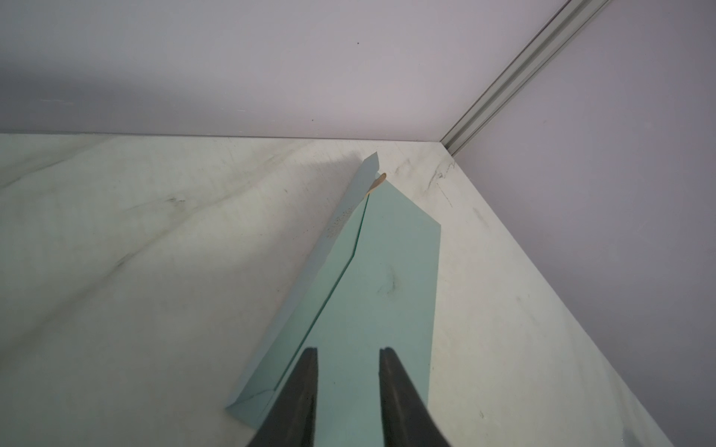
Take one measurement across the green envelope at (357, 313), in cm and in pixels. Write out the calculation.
Actual size ~ 11.0 cm
Edges: (297, 280), (430, 355)
Size in pixels = sqrt((430 - 297)**2 + (355 - 280)**2) = 153 px
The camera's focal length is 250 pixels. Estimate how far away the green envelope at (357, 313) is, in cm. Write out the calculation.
Distance = focal length * actual size / size in pixels = 250 * 11.0 / 153 = 18.0 cm
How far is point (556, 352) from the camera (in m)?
0.274
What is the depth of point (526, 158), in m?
0.407
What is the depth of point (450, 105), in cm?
39.0
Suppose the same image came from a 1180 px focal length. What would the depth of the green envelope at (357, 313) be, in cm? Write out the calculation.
Distance = focal length * actual size / size in pixels = 1180 * 11.0 / 153 = 84.8 cm
